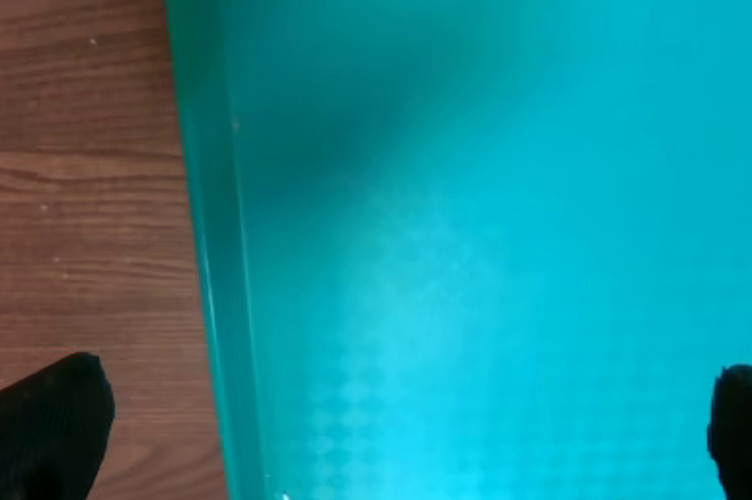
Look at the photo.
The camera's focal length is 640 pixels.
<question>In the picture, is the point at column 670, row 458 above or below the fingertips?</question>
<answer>In the picture, the point at column 670, row 458 is below the fingertips.</answer>
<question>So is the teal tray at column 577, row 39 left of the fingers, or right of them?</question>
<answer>I'm going with right.</answer>
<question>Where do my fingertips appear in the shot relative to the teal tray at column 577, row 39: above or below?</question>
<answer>In the shot, the fingertips are below the teal tray at column 577, row 39.</answer>
